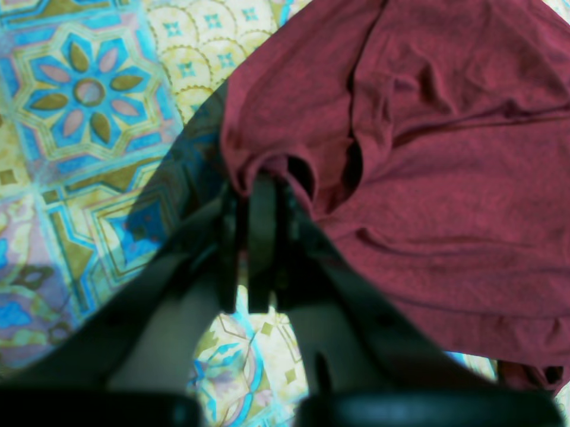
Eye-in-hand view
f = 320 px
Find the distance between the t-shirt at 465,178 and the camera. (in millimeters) 256
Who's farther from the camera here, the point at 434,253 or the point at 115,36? point at 434,253
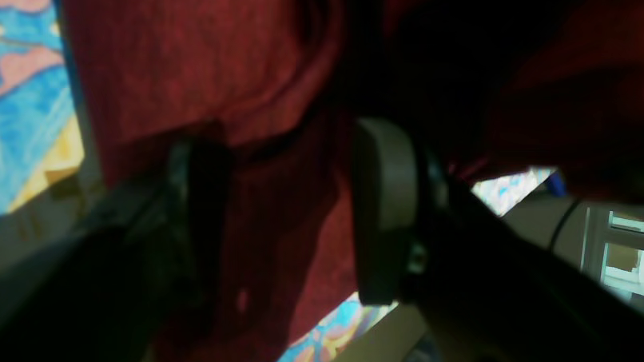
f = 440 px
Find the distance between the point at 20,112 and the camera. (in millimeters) 98
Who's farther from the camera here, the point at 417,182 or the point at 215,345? point at 215,345
